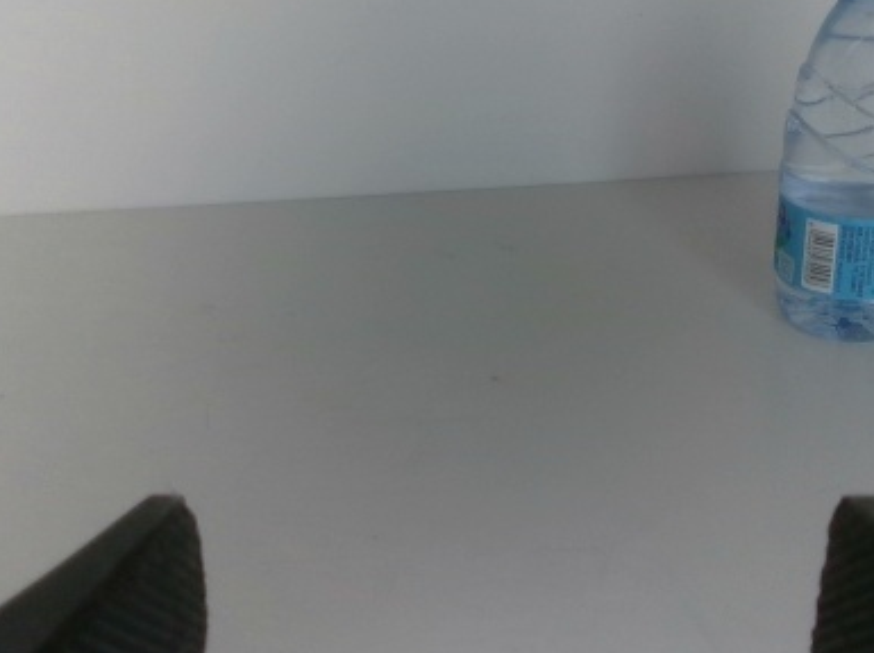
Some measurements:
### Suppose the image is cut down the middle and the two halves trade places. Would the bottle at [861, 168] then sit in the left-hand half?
Yes.

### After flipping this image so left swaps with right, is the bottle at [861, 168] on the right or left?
Left.

